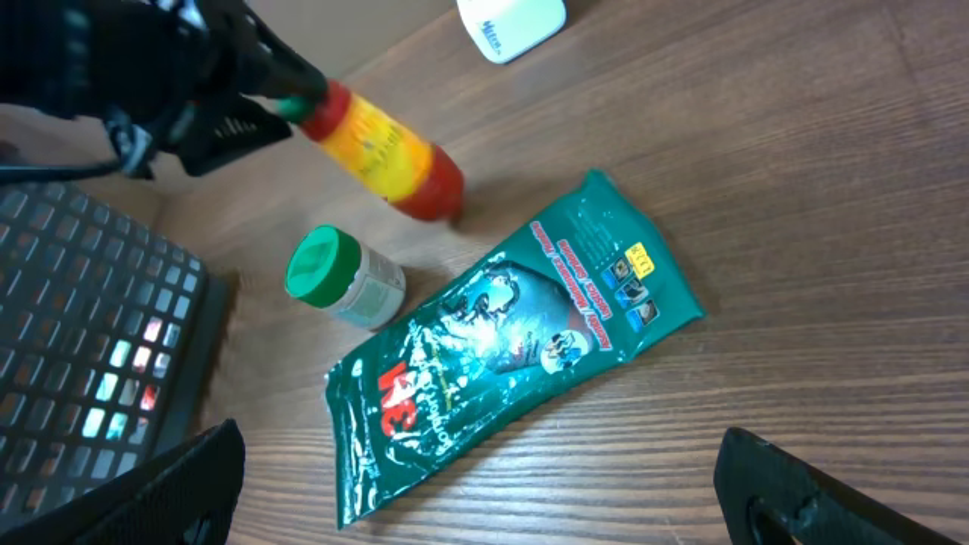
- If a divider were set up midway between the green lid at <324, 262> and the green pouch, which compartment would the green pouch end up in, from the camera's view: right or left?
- right
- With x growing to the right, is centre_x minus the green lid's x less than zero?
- no
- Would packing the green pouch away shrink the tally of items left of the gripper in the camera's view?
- no
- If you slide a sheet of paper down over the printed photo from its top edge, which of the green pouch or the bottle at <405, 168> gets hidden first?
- the bottle
